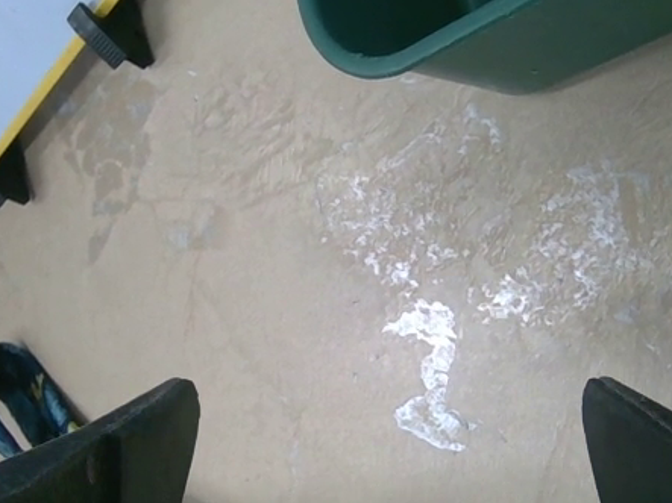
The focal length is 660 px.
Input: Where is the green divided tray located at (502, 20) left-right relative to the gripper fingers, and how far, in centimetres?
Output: Just about 2.5 centimetres right.
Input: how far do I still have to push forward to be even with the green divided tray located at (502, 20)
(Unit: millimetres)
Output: 59 millimetres from the fingertips.
